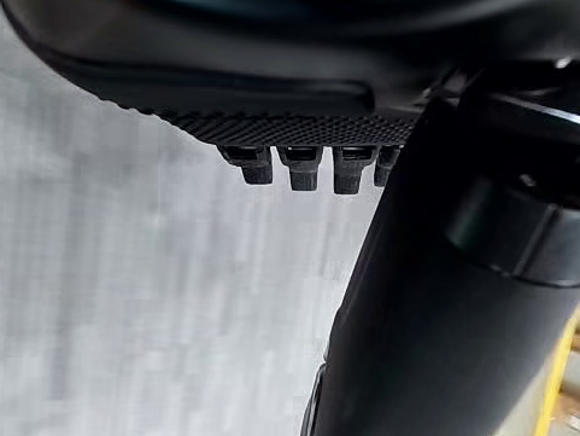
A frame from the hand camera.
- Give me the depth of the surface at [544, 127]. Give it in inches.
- Somewhere near 2.2 in.
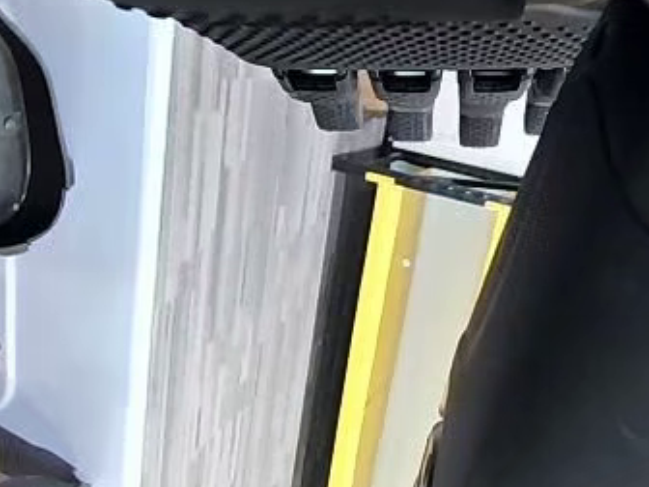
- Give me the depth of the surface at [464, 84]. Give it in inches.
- Somewhere near 5.0 in.
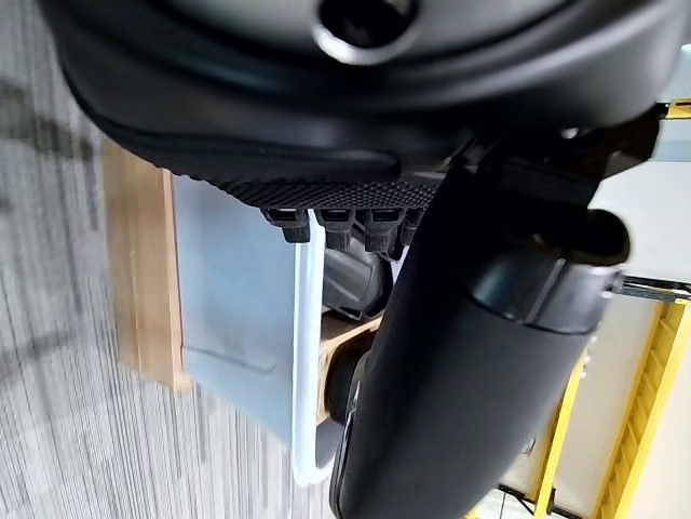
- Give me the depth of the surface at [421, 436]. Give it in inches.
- Somewhere near 3.1 in.
